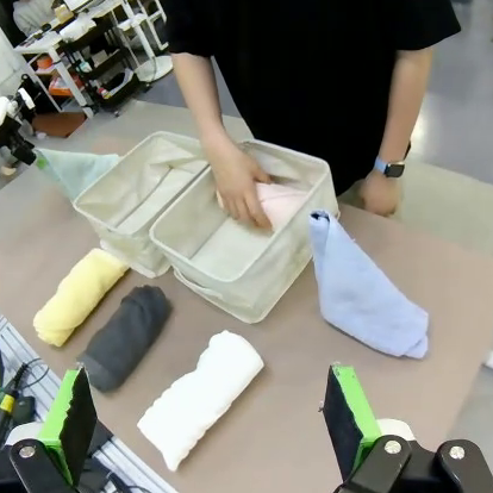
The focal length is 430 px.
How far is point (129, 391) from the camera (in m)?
0.732
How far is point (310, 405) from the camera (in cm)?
61.3
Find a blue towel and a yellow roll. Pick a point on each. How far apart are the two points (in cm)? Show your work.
Blue towel: at (360, 300), depth ≈ 59.6 cm
Yellow roll: at (98, 270), depth ≈ 84.9 cm
Difference across the image ≈ 44.2 cm
Depth difference = 84.9 − 59.6 = 25.3 cm
Straight-line distance = √(difference across the image² + depth difference²) = √(44.2² + 25.3²) = 50.9 cm
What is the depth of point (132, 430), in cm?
68.5
